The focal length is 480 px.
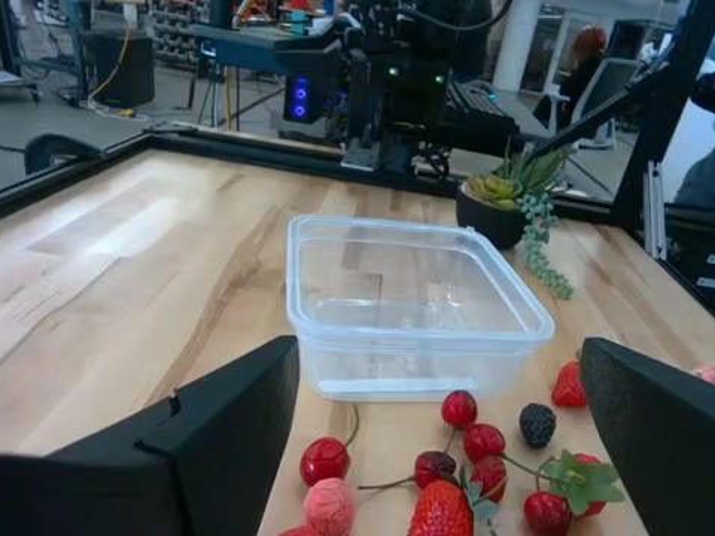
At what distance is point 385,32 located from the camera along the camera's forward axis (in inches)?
21.81

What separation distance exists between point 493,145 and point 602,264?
44.7 cm

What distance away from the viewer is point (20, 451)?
254 millimetres

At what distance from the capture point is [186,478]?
2.45 inches

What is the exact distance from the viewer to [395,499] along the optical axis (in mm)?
253

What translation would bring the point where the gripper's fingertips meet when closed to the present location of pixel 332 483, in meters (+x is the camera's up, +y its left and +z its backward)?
(-0.081, 0.031, -0.117)

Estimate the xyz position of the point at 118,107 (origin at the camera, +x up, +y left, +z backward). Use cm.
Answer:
(114.4, 170.0, -359.4)

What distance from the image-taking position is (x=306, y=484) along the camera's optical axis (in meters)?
0.241

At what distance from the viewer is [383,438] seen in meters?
0.290

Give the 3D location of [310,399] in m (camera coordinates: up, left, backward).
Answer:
(-0.085, 0.030, -0.313)

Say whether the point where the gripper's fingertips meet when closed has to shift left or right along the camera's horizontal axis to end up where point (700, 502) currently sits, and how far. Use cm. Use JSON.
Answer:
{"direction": "right", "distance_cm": 3.2}

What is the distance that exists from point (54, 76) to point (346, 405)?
4250 mm

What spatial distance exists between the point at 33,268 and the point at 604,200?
75.2cm

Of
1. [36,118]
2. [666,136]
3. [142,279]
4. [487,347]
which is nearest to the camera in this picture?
[487,347]

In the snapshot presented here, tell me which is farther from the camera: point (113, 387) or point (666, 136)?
point (666, 136)

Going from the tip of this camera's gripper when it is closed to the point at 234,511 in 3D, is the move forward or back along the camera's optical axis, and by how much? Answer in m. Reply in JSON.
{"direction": "back", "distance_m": 0.032}

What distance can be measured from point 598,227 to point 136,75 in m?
3.651

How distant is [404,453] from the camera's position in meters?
0.281

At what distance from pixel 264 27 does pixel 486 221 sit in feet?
2.908

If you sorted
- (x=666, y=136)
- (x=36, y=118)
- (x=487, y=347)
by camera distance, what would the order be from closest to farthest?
(x=487, y=347) < (x=666, y=136) < (x=36, y=118)

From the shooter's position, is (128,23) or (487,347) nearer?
(487,347)

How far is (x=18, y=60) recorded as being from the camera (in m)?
3.525

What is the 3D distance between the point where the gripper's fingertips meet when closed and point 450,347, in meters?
0.197

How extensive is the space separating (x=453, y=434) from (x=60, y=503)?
28.3 cm

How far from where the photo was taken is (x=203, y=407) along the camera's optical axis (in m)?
0.072

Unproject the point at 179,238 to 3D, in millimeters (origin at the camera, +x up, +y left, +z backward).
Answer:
(29, 175, -492)

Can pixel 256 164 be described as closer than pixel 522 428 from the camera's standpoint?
No
